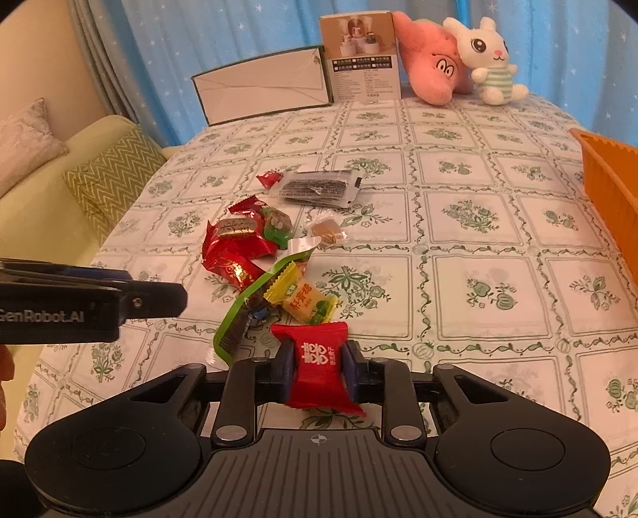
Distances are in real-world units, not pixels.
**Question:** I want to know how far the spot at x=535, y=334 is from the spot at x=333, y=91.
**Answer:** Close to 538 mm.

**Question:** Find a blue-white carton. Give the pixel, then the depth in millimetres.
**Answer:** No blue-white carton in view, so I can't say.

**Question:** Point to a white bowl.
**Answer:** I can't tell, because I don't see any white bowl.

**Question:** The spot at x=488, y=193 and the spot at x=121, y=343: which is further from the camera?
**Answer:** The spot at x=488, y=193 sits farther back.

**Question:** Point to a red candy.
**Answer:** x=319, y=365

